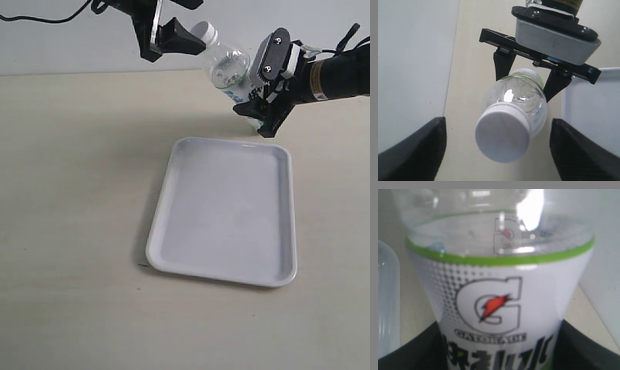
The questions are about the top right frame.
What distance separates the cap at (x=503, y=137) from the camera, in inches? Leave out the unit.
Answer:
4.6
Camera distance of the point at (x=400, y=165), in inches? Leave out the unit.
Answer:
2.6
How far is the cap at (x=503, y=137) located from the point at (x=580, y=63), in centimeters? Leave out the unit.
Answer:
8.2
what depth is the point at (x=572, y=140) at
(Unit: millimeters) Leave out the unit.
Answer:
90
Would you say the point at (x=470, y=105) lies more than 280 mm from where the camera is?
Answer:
Yes.
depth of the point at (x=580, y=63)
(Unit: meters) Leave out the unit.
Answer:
0.144
